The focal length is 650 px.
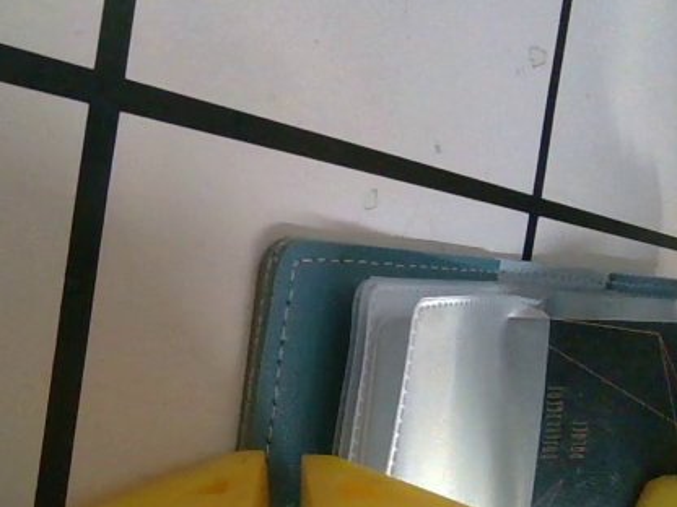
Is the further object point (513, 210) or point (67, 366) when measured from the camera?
point (513, 210)

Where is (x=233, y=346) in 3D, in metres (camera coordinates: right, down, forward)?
(-0.015, 0.013, 0.091)

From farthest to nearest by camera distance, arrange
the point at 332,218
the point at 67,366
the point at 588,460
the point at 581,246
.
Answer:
the point at 581,246, the point at 588,460, the point at 332,218, the point at 67,366

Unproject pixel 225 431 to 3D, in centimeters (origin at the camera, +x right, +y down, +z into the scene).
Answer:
(-1.6, 2.6, 9.2)

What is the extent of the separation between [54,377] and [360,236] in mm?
53

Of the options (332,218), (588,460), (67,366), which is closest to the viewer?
(67,366)

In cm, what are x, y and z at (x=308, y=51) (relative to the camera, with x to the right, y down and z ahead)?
(-0.5, -3.0, 9.4)

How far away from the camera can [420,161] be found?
11.5 centimetres

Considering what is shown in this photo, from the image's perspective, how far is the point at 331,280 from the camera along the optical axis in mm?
96

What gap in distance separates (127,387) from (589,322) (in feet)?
0.279

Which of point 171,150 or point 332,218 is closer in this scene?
point 171,150

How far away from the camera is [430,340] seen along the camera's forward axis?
0.105m

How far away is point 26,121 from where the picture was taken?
0.067m

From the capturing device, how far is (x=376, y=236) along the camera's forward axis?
0.359 ft

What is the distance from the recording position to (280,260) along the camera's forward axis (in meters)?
0.092

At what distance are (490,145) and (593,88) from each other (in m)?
0.044

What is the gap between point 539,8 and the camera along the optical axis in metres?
0.136

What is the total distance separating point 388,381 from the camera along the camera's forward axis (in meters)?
0.094

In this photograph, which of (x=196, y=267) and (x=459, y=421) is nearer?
(x=196, y=267)

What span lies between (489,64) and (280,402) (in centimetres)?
7.6

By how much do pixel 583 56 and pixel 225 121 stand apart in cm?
10.0

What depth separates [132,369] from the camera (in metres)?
0.080
